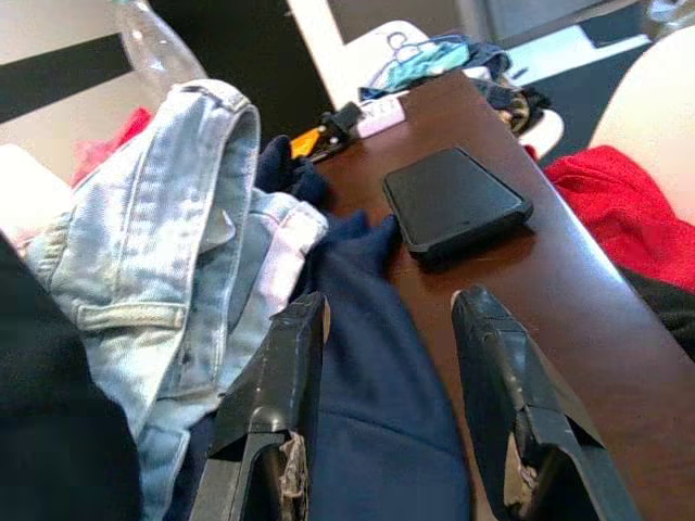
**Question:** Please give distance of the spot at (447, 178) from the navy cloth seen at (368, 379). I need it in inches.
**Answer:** 7 in

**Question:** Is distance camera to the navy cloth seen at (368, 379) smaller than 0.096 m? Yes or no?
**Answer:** no

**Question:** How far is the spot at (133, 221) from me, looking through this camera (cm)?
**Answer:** 22 cm

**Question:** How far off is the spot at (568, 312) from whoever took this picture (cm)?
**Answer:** 19 cm

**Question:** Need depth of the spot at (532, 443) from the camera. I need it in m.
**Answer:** 0.06 m

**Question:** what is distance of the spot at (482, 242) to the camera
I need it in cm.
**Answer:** 25 cm

